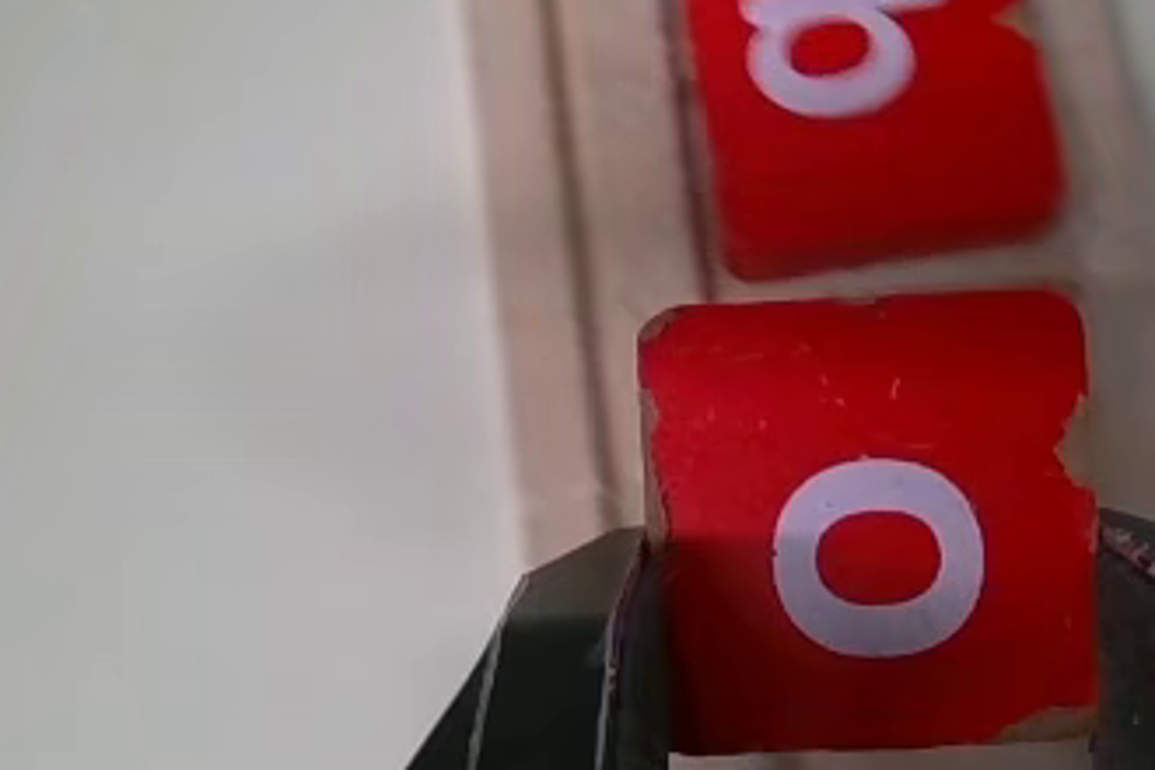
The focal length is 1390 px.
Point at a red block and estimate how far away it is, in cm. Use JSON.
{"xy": [876, 516], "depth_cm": 9.6}
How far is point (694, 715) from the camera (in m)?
0.096
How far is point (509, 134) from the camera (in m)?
0.137
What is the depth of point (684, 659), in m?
0.096
